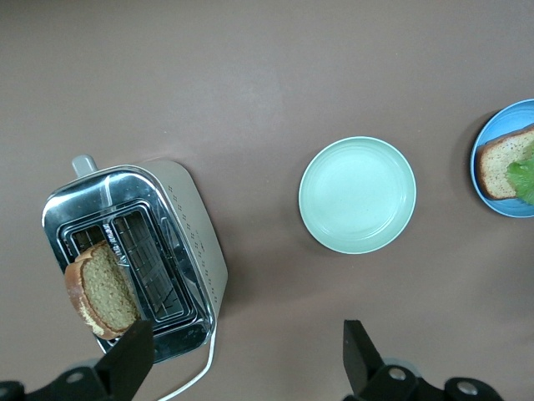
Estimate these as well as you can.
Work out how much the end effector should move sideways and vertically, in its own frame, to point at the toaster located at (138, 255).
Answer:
15.1 cm to the left; 2.0 cm down
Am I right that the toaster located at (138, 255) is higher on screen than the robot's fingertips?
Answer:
yes
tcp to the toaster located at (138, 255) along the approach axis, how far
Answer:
approx. 22.9 cm
